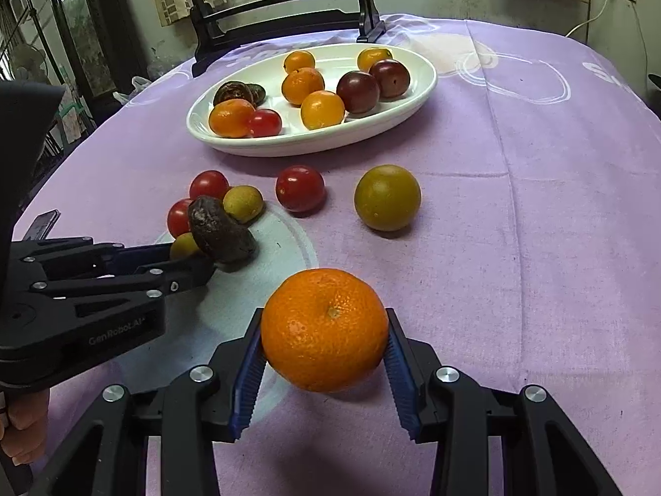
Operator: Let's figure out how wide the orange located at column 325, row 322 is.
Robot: 4.3 cm
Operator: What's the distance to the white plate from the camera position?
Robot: 35.2 cm
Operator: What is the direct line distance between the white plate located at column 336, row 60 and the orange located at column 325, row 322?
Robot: 36.5 cm
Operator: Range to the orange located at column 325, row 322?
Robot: 9.4 cm
